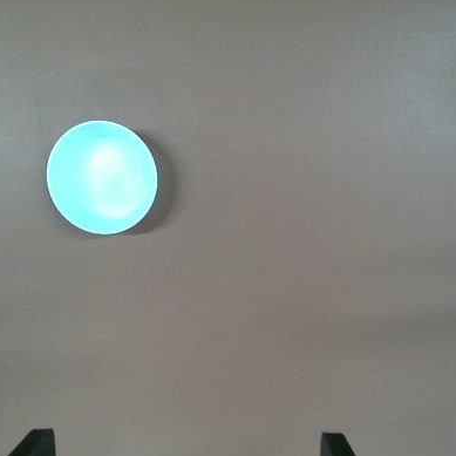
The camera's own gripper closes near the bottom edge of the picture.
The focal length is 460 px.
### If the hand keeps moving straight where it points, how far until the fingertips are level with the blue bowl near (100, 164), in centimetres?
Approximately 38.1cm

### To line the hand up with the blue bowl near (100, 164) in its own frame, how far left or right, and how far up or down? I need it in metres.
0.127m to the left; 0.147m up

